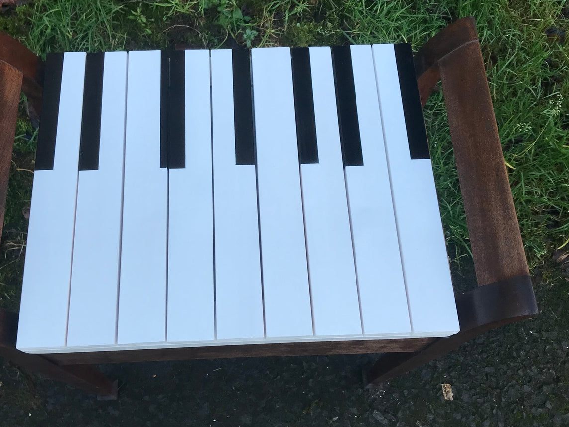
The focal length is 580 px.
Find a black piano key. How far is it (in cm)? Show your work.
Location: (347, 106)
Endpoints: (339, 46), (352, 165)
Span in the image = sqrt((352 - 339)^2 + (165 - 46)^2) = 120 px
True span ≈ 13.7 cm
Distance = focal length * true span / span in the image = 580 * 13.7 / 120 = 66.2 cm
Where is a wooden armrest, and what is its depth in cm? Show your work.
Location: (479, 178)
Endpoints: (449, 25), (507, 322)
Span in the image = sqrt((507 - 449)^2 + (322 - 25)^2) = 303 px
True span ≈ 30.4 cm
Distance = focal length * true span / span in the image = 580 * 30.4 / 303 = 58.2 cm
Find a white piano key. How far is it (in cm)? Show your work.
Location: (53, 225)
Endpoints: (36, 349), (75, 52)
Span in the image = sqrt((75 - 36)^2 + (349 - 52)^2) = 300 px
True span ≈ 31.8 cm
Distance = focal length * true span / span in the image = 580 * 31.8 / 300 = 61.5 cm
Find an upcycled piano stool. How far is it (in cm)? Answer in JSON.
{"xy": [233, 207], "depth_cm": 62.4}
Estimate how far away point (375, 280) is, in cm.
59.7
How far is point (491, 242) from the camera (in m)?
0.561
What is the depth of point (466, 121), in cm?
60.8
